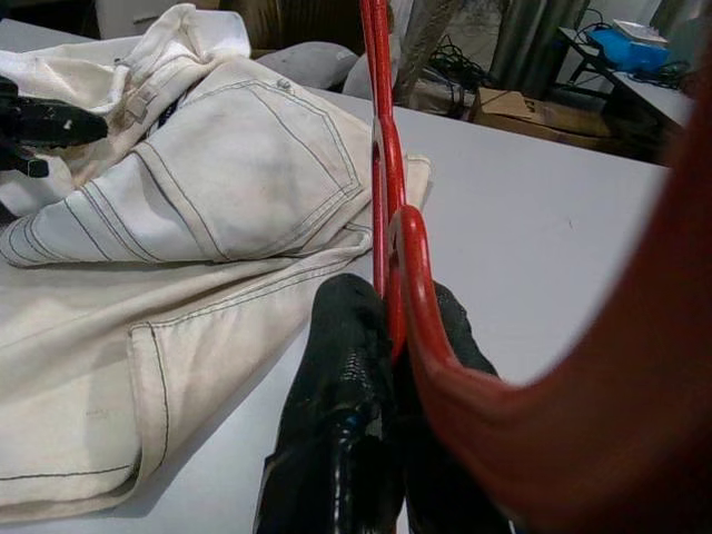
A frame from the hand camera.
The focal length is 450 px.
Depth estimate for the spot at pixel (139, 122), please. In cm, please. approx. 38.6 cm
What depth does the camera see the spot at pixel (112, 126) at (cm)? approx. 37.7 cm
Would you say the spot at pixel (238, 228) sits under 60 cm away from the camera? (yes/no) yes
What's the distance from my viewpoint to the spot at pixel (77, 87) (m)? approx. 0.359 m
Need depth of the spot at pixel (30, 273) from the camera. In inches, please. approx. 11.1 in
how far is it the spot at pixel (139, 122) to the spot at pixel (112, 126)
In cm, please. approx. 2.1 cm
